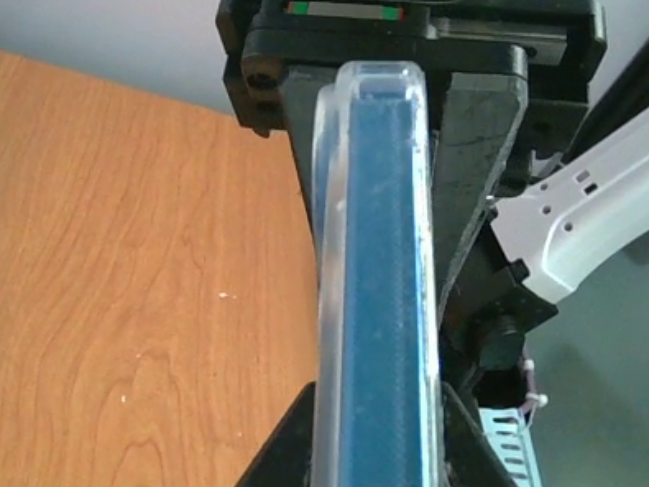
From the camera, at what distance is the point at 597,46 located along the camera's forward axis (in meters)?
0.157

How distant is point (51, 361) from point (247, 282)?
154 mm

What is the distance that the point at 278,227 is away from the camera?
0.570 metres

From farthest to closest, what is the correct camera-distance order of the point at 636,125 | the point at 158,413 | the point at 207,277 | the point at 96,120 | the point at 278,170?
the point at 278,170
the point at 96,120
the point at 207,277
the point at 158,413
the point at 636,125

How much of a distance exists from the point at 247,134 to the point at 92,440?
13.13 inches

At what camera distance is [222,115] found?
25.24 inches

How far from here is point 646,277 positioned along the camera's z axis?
2.473 ft

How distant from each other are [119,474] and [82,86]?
355 millimetres

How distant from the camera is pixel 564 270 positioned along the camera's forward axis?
390 mm

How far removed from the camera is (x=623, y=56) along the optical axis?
65.3cm

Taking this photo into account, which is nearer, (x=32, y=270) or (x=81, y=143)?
(x=32, y=270)

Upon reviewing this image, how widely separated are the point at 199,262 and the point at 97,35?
0.272 m

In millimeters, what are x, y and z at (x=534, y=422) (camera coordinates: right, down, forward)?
(176, 148, 539)

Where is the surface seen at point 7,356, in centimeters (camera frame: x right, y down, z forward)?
(-19.2, 6.7, 40.8)

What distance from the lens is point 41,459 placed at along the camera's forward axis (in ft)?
1.242

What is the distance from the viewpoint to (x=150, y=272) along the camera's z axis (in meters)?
0.487

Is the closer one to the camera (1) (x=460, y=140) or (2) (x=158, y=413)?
(1) (x=460, y=140)

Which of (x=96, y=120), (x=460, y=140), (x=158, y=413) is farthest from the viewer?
(x=96, y=120)

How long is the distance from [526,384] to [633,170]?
0.241 meters

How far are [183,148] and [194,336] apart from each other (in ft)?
0.643

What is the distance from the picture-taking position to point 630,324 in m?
0.677

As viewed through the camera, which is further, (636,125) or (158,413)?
(158,413)

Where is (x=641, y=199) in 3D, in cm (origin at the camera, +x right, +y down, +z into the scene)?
(18.6, -2.5, 36.4)
